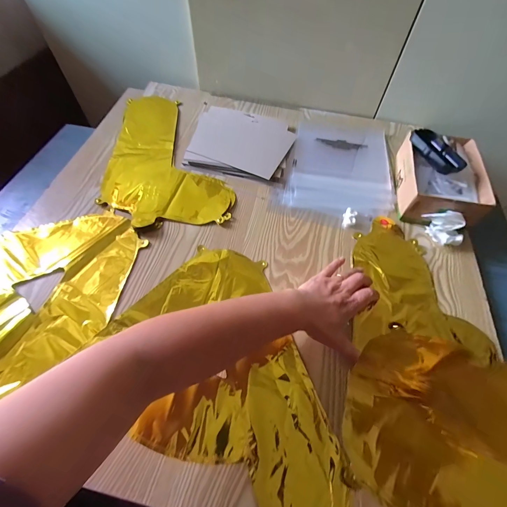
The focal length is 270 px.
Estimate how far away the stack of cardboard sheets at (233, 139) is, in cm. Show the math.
Endpoints: (194, 133), (288, 152)
Actual size: about 21.2 cm
Size in pixels = sqrt((288 - 194)^2 + (152 - 133)^2) = 96 px
Depth = focal length * actual size / size in pixels = 270 * 21.2 / 96 = 59.6 cm
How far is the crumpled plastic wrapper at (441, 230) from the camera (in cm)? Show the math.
Endpoints: (425, 227), (464, 227)
Actual size: about 6.7 cm
Size in pixels = 464 - 425 = 39 px
Depth = focal length * actual size / size in pixels = 270 * 6.7 / 39 = 46.4 cm
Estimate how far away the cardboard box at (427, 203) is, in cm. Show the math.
Endpoints: (396, 195), (494, 195)
Actual size: about 18.8 cm
Size in pixels = 494 - 396 = 98 px
Depth = focal length * actual size / size in pixels = 270 * 18.8 / 98 = 51.8 cm
